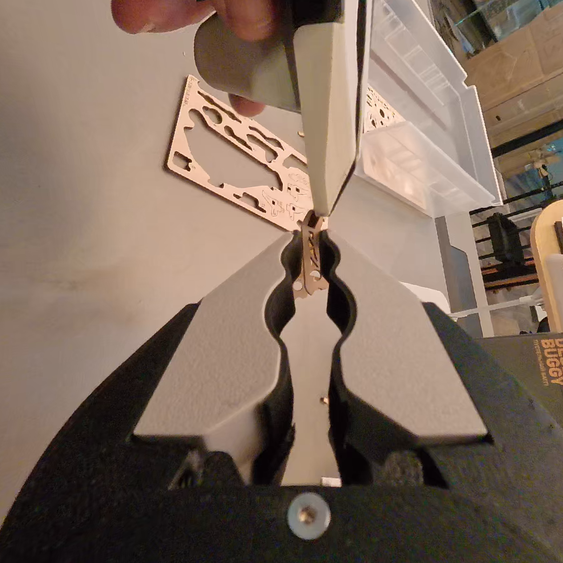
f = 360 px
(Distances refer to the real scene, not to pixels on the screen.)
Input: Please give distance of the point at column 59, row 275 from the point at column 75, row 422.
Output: 15.4 centimeters.
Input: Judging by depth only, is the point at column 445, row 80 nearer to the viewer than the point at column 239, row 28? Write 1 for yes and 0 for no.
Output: 0
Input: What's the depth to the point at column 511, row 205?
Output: 357.9 centimeters.
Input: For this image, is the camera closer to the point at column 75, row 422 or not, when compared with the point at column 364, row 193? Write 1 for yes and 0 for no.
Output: 1
